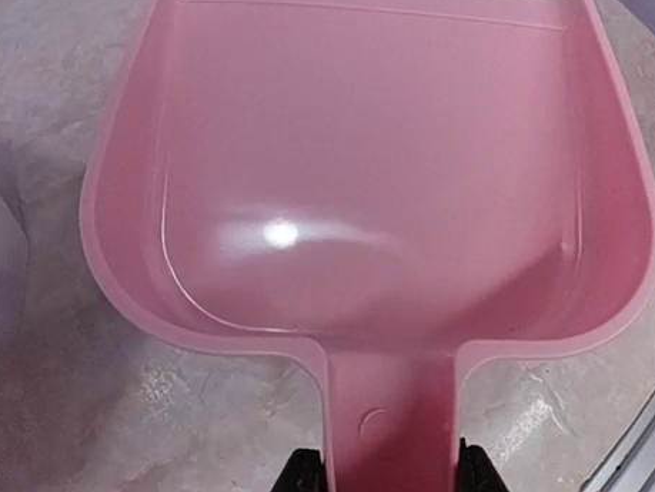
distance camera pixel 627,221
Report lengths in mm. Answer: 114 mm or so.
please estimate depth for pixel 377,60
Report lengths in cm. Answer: Estimated at 14.5 cm.
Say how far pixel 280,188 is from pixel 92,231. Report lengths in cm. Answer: About 5.4 cm apart.
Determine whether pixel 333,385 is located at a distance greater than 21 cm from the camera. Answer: no
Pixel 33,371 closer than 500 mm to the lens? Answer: yes
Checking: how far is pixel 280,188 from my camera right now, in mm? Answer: It's about 137 mm away.
